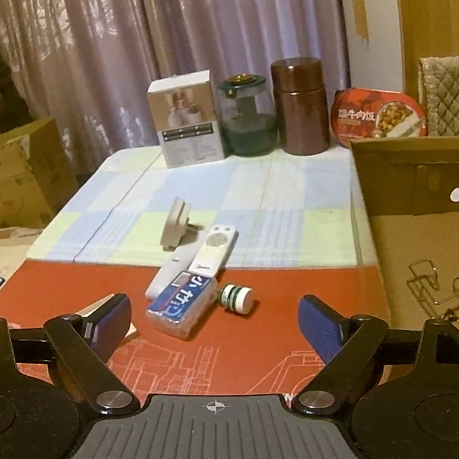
1. To centre the brown canister in the next shot, should the wrist yaw left or right?
right
2. Viewed in portrait after a clockwise quarter-turn, does the brown canister lie toward the bottom or top?
bottom
